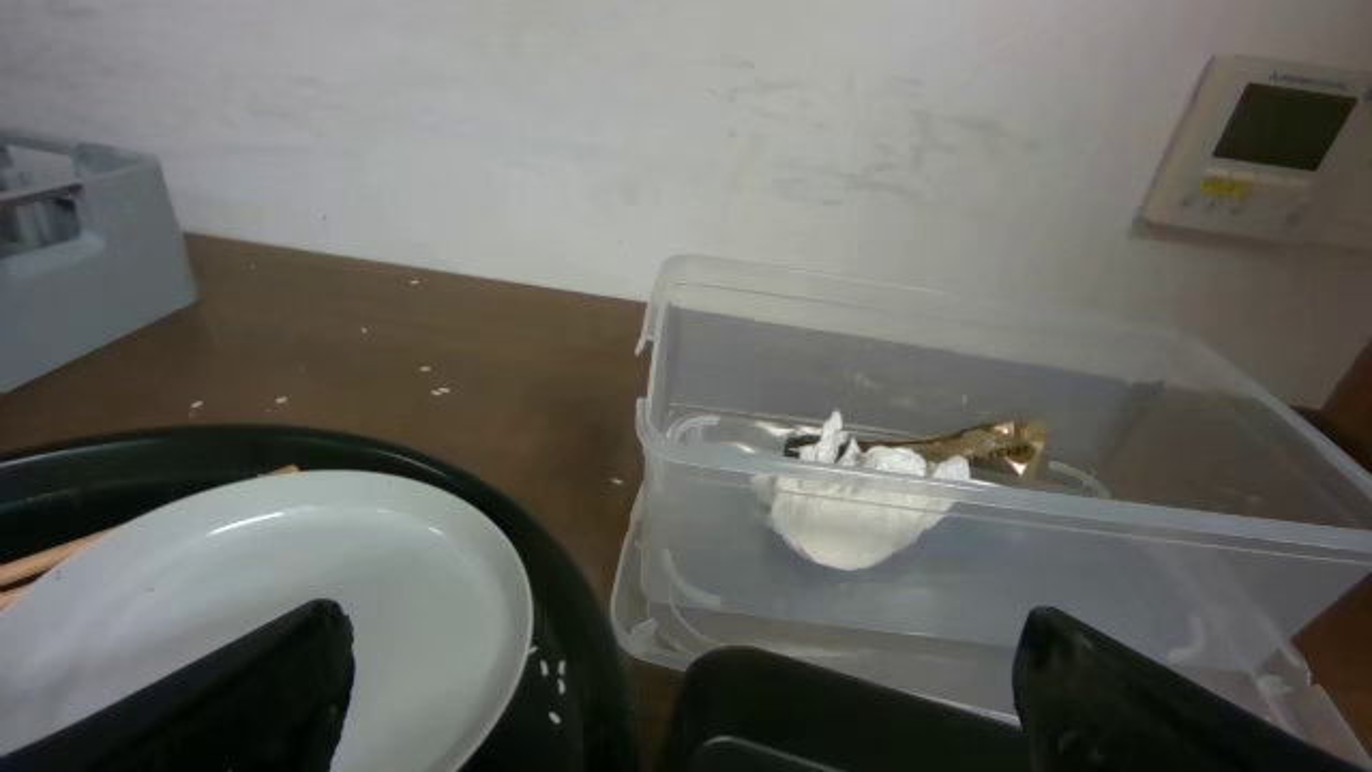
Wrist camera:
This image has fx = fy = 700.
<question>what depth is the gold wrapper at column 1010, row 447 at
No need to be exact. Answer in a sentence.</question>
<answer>The camera sees the gold wrapper at column 1010, row 447 at a depth of 435 mm.</answer>
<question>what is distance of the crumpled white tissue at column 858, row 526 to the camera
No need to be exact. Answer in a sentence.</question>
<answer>The distance between the lens and the crumpled white tissue at column 858, row 526 is 278 mm.</answer>
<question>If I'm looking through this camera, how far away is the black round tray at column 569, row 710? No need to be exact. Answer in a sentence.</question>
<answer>From where the picture was taken, the black round tray at column 569, row 710 is about 262 mm away.</answer>
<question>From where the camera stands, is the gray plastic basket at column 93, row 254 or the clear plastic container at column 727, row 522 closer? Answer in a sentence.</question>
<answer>In this photo, of the gray plastic basket at column 93, row 254 and the clear plastic container at column 727, row 522, the one closer to the camera is the clear plastic container.</answer>
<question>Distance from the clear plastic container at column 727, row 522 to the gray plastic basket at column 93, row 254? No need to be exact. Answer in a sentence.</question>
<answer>Measured in 3D, the distance from the gray plastic basket at column 93, row 254 to the clear plastic container at column 727, row 522 is 438 mm.</answer>
